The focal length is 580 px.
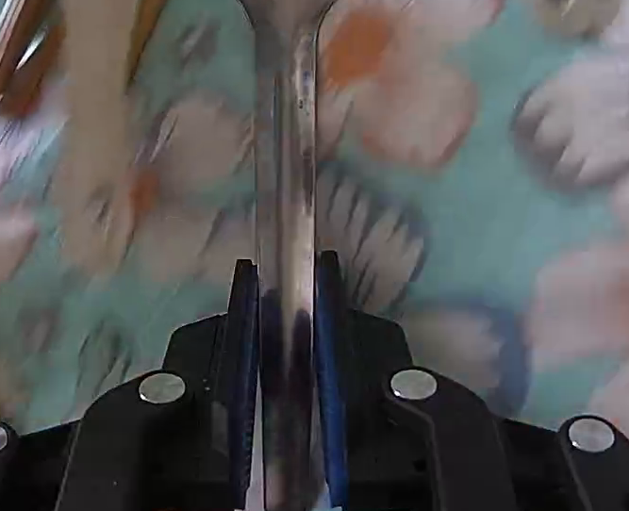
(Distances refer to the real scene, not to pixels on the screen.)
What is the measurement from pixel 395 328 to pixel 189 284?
2.21 inches

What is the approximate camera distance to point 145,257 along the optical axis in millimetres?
144

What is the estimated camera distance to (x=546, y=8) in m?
0.115

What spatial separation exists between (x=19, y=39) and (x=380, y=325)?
0.170 m

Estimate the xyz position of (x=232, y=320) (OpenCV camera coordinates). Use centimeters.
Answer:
(-1.4, 1.2, 10.2)

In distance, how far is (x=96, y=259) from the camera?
0.150 meters

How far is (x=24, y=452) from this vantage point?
7.2 cm

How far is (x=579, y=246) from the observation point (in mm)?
106

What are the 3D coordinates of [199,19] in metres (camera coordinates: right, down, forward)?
(-0.033, -0.067, 0.155)

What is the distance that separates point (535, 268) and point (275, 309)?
0.051 meters

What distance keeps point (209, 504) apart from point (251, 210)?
7.7cm

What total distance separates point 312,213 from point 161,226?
48mm

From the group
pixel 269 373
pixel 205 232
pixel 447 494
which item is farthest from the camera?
pixel 205 232

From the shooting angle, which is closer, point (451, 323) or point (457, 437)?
point (457, 437)

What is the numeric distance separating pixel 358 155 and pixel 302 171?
2.1 centimetres

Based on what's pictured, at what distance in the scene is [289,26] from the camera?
0.109m

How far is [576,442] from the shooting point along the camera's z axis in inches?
2.84

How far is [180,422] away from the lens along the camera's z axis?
0.080 metres

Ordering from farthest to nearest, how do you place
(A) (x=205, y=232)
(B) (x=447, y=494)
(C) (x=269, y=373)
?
1. (A) (x=205, y=232)
2. (C) (x=269, y=373)
3. (B) (x=447, y=494)

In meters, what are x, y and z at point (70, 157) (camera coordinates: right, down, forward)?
(-0.075, -0.028, 0.165)

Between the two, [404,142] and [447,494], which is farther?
[404,142]

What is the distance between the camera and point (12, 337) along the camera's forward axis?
15.4 centimetres

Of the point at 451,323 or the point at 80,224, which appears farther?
the point at 80,224
